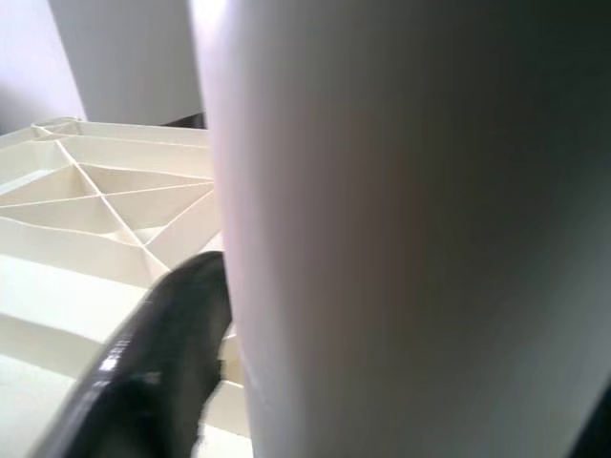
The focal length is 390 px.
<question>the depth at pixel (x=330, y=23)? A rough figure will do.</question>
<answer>It's 47 millimetres away.</answer>
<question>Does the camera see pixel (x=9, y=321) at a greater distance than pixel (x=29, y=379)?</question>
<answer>yes</answer>
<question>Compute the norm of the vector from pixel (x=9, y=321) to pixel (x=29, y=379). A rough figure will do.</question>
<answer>Straight line: 44 millimetres.</answer>
